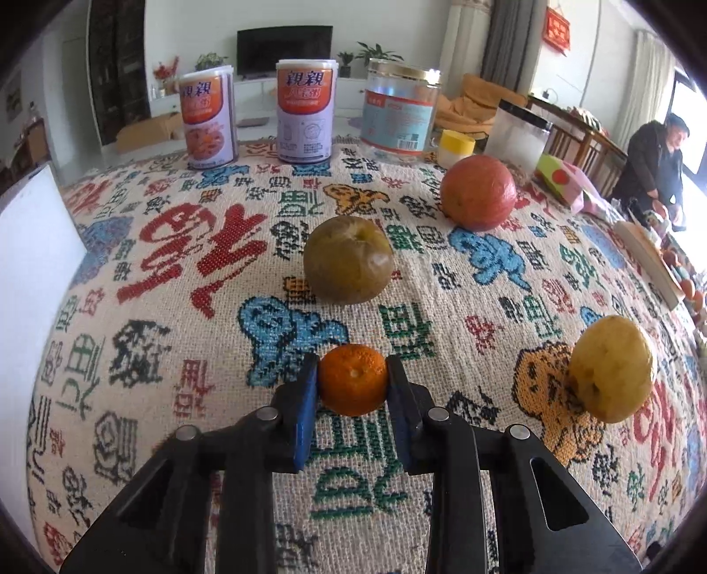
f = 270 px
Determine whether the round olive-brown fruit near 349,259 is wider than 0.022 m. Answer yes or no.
Yes

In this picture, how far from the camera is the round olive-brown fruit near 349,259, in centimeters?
12.9 cm

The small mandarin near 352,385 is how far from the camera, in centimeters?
10.1 cm

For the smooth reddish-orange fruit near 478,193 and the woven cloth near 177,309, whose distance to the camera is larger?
The smooth reddish-orange fruit

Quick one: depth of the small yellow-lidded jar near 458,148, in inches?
11.4 in

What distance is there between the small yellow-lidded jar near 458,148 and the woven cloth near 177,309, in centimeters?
34.0 cm

